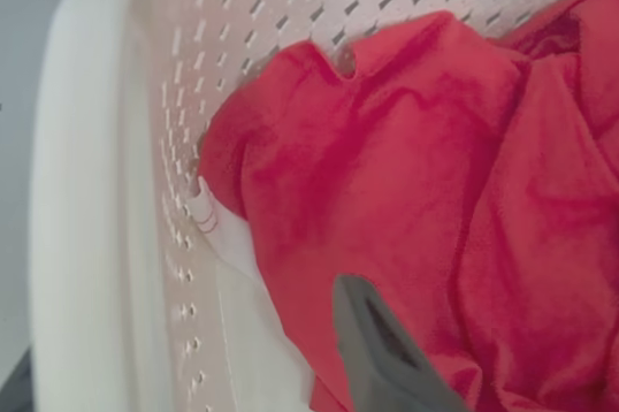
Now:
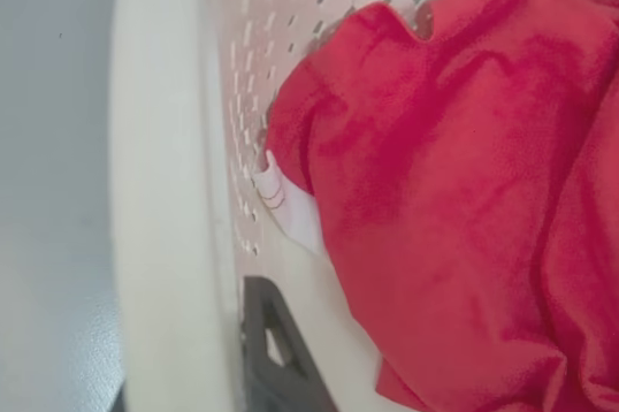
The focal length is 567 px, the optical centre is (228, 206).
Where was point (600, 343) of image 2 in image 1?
moved
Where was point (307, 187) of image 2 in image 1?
moved
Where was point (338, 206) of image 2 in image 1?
moved
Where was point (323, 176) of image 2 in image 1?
moved
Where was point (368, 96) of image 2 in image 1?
moved
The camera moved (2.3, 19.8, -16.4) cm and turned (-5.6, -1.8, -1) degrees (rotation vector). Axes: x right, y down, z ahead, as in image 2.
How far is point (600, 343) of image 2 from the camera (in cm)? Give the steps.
In image 1: it moved, so can't triangulate
Depth ≈ 16.6 cm
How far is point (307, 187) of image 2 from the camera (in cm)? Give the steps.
In image 1: it moved, so can't triangulate
Depth ≈ 19.3 cm
